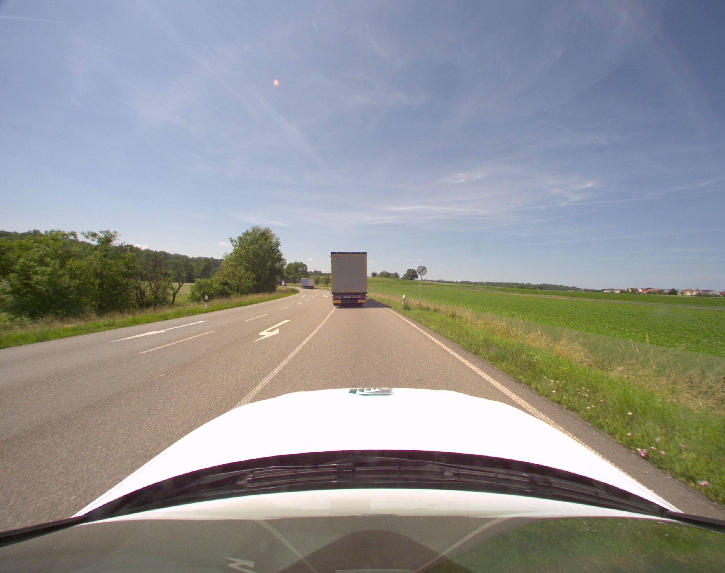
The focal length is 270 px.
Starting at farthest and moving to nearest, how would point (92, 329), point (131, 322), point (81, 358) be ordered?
point (131, 322) → point (92, 329) → point (81, 358)

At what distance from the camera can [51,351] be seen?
6.70 metres

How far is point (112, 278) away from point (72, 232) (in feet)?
12.2

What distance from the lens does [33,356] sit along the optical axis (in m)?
6.18

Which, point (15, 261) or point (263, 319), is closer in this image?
point (263, 319)

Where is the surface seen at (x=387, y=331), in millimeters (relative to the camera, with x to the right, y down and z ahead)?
(690, 1562, 9297)

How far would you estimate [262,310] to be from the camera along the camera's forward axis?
18.5 metres

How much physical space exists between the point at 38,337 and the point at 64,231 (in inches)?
568

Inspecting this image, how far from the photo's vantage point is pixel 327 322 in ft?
38.7

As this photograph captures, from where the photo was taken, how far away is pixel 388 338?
8.04 meters

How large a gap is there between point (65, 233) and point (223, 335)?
17998 mm

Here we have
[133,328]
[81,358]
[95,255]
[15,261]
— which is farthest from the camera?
[95,255]

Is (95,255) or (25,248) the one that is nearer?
(25,248)

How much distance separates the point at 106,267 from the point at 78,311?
359 centimetres

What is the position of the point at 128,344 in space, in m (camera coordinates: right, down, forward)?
(-6.55, 1.62, 7.43)

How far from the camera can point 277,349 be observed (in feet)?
21.3

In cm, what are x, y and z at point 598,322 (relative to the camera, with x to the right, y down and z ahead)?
(2217, 356, 2599)

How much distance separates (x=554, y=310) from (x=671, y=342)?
80.4ft

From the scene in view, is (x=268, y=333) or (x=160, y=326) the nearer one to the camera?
(x=268, y=333)

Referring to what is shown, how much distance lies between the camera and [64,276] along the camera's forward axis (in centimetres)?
1546

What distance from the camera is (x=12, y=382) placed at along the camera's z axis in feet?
14.5

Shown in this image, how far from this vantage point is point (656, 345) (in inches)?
566

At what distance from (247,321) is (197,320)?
249 cm
